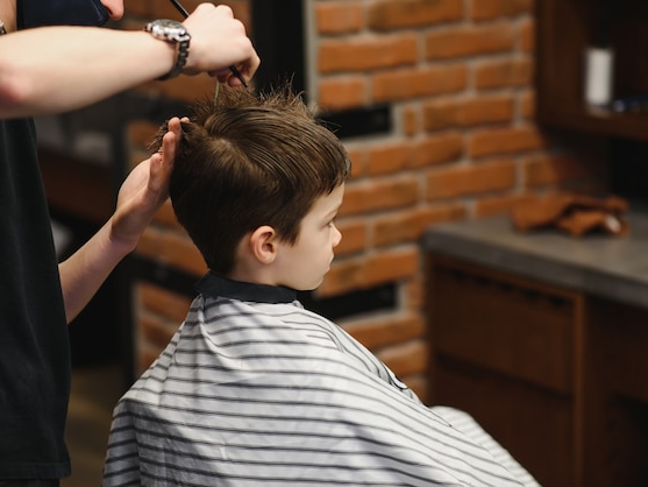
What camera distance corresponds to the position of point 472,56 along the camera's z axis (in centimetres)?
313

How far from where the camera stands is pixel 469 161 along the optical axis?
10.5 ft

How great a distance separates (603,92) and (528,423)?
3.03ft

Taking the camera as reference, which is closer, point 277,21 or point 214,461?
point 214,461

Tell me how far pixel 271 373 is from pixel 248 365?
0.04m

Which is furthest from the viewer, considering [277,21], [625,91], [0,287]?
[625,91]

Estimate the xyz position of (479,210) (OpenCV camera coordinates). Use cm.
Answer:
(43, -9, 324)

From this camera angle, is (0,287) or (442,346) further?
(442,346)

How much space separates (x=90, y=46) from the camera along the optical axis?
1298 millimetres

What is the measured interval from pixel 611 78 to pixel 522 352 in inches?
32.2

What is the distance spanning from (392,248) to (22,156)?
1.74 metres

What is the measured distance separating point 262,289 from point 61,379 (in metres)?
0.30

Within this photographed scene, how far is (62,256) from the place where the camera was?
4106 mm

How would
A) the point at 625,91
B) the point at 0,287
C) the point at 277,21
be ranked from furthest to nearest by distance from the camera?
1. the point at 625,91
2. the point at 277,21
3. the point at 0,287

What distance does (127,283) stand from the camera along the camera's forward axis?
3505 millimetres

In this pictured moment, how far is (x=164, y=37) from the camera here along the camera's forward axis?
1.36 m

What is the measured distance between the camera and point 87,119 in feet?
11.6

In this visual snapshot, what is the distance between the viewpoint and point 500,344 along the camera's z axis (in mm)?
3022

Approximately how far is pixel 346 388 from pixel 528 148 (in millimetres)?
1880

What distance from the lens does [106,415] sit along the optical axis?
12.7 ft

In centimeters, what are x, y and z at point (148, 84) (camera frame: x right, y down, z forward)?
(-49, -44, 324)

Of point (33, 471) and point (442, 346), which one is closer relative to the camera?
point (33, 471)

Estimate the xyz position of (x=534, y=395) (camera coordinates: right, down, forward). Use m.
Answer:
(0.54, 0.39, 2.99)
